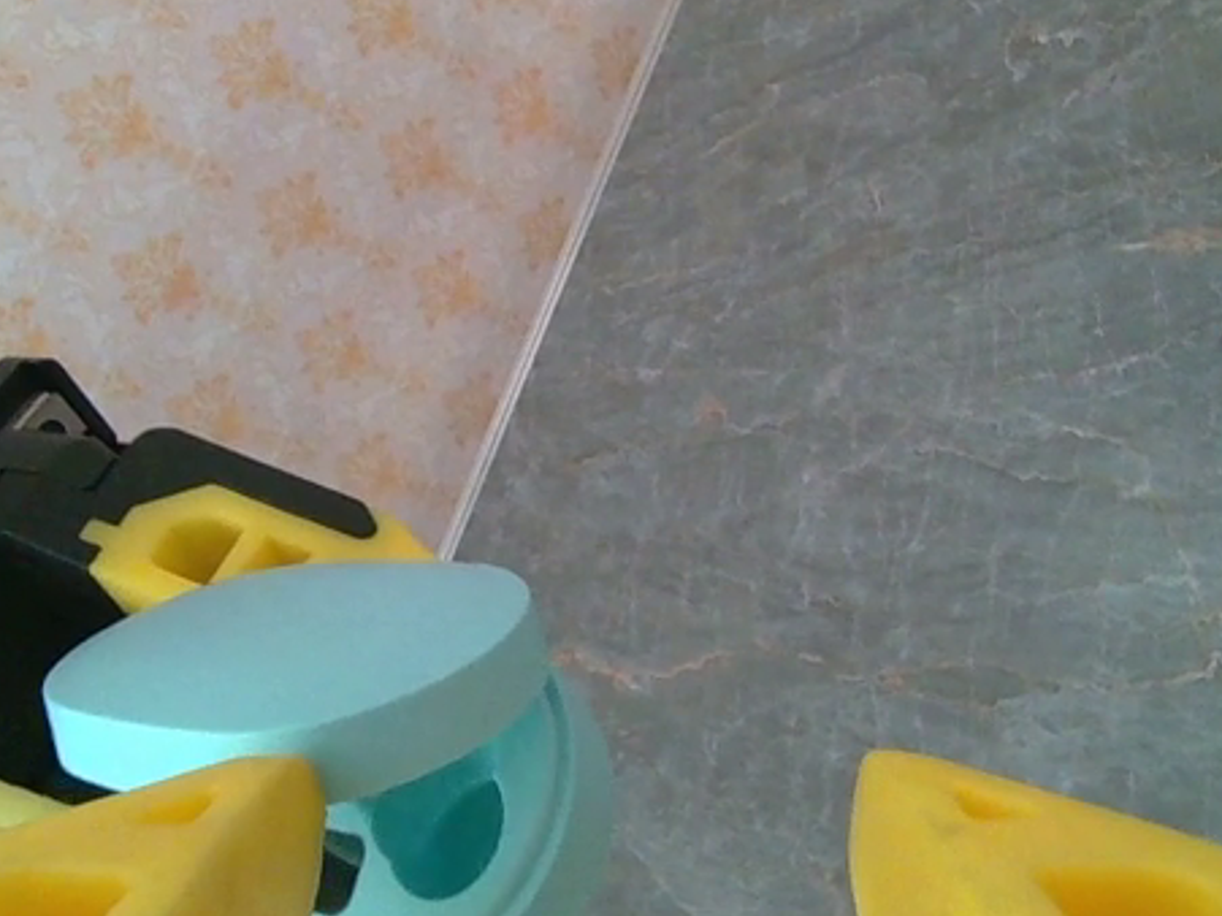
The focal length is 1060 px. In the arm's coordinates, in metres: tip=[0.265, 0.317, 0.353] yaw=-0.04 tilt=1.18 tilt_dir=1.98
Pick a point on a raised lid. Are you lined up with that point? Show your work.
Raised lid: at (296, 670)
Going straight down, the gripper lands: right of the image
Error right in the image ~ -0.024 m
Error up in the image ~ 0.014 m
Image right, in the arm's axes = (cos(yaw), sin(yaw)) = (cos(-0.04), sin(-0.04)) = (0.999, -0.040)
Image up, in the arm's axes = (-sin(yaw), cos(yaw)) = (0.040, 0.999)
Move = error right * image right + error up * image up = -0.024 * (0.999, -0.040) + 0.014 * (0.040, 0.999) = (-0.023, 0.015) m
New position = tip + move = (0.265, 0.317) + (-0.023, 0.015) = (0.242, 0.332) m
Distance to move = sqrt((-0.023)**2 + 0.015**2) = 0.027 m
Lined up (within 0.02 m)? 0.027 >= 0.02, so no
